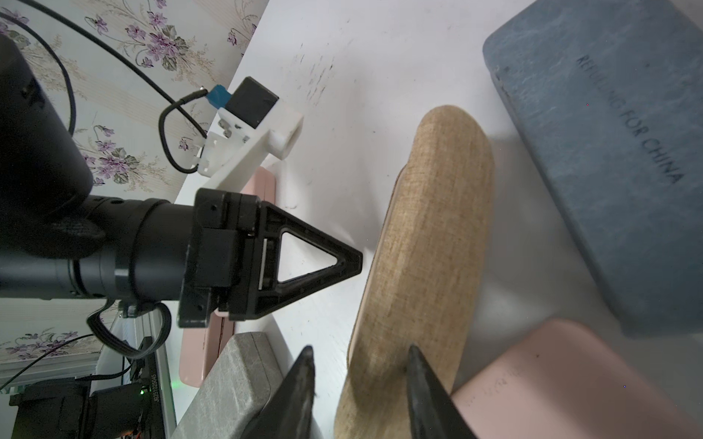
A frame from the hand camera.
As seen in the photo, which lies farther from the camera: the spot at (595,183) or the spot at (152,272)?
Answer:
The spot at (152,272)
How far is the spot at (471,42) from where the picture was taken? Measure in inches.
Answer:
Around 7.5 in
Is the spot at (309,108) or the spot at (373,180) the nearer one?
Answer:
The spot at (373,180)
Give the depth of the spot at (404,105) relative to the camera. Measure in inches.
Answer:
Around 8.5 in
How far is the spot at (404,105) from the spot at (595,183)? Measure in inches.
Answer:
Around 5.8 in
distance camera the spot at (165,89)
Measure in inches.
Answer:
Around 19.3 in
